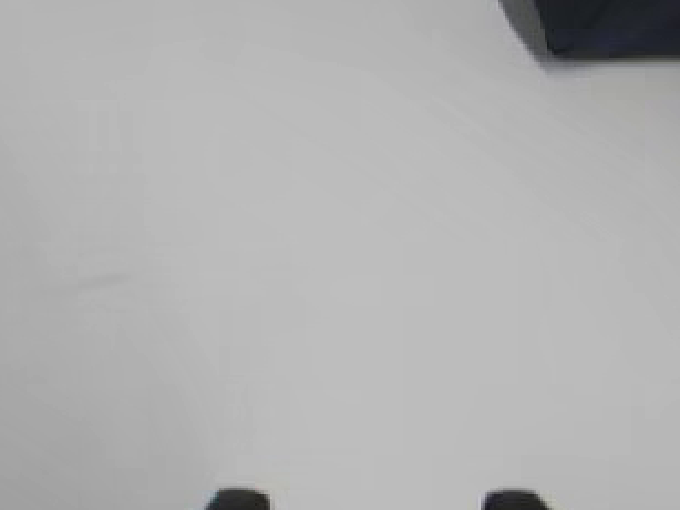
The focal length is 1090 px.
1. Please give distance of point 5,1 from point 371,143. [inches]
About 6.8 in
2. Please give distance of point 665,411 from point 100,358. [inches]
About 8.1 in
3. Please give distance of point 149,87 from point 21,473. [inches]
About 6.7 in
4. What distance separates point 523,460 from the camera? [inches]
About 14.9 in
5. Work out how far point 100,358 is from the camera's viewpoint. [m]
About 0.395 m
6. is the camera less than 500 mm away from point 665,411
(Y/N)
Y
